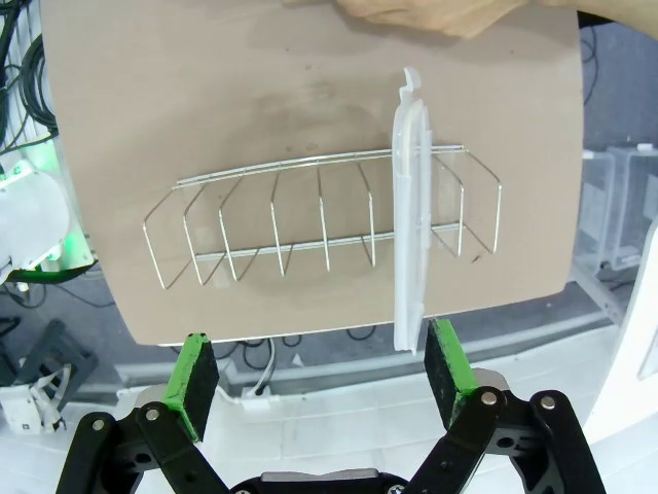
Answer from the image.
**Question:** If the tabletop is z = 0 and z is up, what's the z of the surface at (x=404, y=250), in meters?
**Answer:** It's 0.167 m up.

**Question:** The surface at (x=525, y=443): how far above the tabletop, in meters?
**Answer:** It's 0.312 m up.

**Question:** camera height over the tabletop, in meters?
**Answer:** The camera is at 0.368 m.

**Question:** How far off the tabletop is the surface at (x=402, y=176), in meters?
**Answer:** It's 0.161 m up.

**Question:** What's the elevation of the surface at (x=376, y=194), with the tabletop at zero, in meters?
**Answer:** It's 0.000 m up.

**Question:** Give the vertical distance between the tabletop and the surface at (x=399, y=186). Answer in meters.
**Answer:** It's 0.162 m up.

